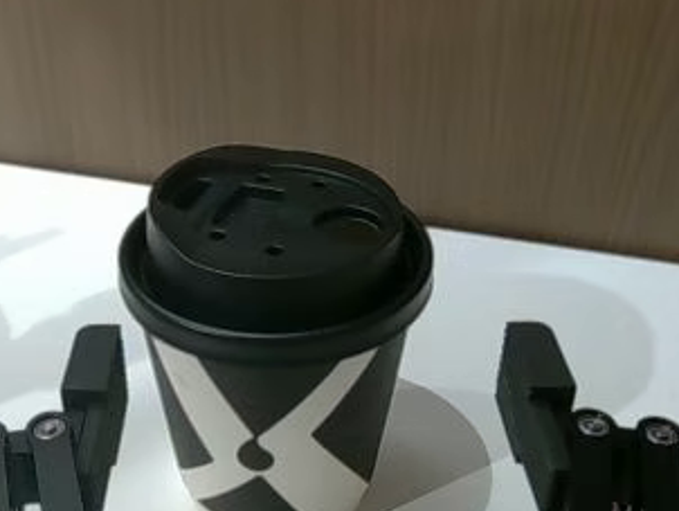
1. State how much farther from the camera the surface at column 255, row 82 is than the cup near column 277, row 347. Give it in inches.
8.3 inches
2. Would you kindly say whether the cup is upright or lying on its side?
It is upright.
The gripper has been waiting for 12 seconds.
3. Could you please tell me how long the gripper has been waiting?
The gripper has been waiting for 12 seconds.
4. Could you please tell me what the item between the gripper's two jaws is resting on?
The cup is resting on a white surface.
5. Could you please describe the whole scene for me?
A disposable cup with a black lid and a black-and-white pattern stands on a white surface. Two black gripper jaws are open on either side of it, and a brown panel with a wood-like grain is in the background.
